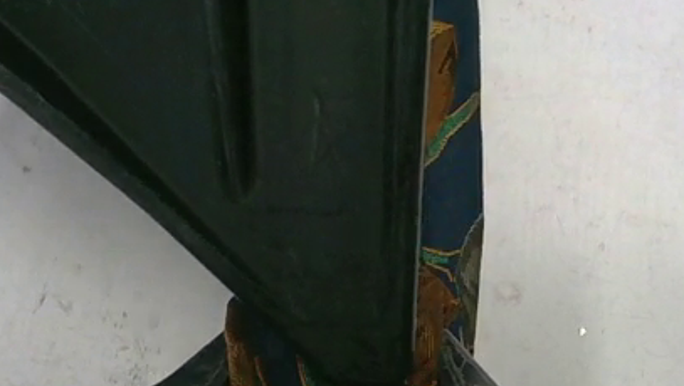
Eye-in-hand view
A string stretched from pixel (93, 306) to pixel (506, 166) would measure 10.1 cm.
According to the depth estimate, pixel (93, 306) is 15.6 cm from the camera.
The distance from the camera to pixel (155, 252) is 16.3 cm.
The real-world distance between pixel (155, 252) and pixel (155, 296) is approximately 1.1 cm.
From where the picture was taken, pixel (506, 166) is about 17.8 cm away.
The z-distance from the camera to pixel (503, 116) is 18.5 cm.
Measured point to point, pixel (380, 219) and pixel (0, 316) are 10.1 cm apart.
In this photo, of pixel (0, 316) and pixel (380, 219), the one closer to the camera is pixel (380, 219).
